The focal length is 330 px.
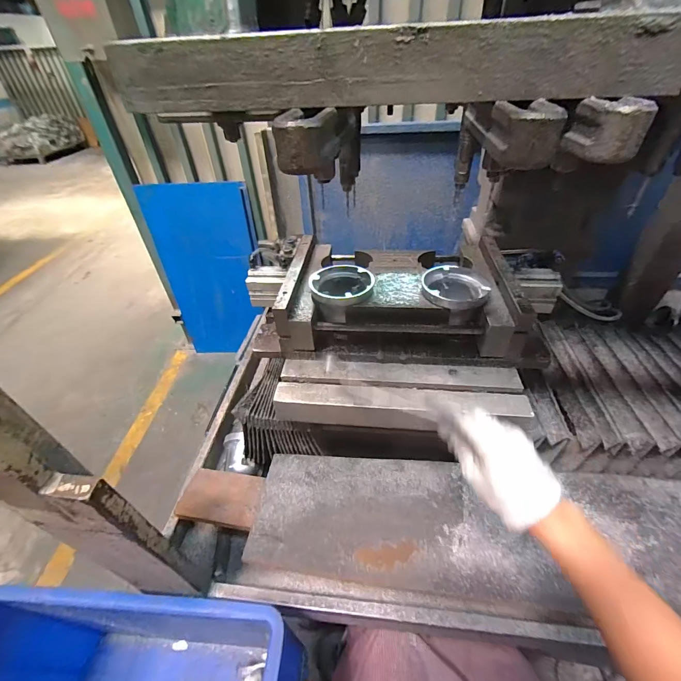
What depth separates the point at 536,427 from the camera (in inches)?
19.37

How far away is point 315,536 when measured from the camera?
476mm

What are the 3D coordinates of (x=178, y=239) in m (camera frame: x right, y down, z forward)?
(-0.662, -0.413, 1.369)

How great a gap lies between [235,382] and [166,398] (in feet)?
3.113

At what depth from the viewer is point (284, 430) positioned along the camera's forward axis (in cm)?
53.9

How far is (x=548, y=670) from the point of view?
33.48 inches

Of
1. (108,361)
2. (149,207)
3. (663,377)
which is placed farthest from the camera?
(108,361)

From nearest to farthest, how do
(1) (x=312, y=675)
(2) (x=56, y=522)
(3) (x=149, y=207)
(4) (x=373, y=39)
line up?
1. (4) (x=373, y=39)
2. (2) (x=56, y=522)
3. (1) (x=312, y=675)
4. (3) (x=149, y=207)

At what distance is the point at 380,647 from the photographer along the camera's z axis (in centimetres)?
51.2

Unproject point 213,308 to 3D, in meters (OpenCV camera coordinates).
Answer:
(-0.596, -0.149, 1.573)

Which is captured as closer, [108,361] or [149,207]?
[149,207]

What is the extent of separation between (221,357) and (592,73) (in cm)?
160.3

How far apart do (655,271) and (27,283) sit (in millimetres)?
2966

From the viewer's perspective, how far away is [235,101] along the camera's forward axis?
230mm

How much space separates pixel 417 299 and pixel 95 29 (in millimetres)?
1191

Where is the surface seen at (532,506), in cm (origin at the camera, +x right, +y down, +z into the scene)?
(17.5, 15.1, 30.4)

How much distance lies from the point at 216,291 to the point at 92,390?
714 mm

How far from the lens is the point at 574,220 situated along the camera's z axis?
0.652 metres

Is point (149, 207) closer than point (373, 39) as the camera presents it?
No

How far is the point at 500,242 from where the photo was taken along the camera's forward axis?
0.691 meters

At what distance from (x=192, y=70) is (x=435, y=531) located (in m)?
0.568

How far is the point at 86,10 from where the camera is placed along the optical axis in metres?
0.885
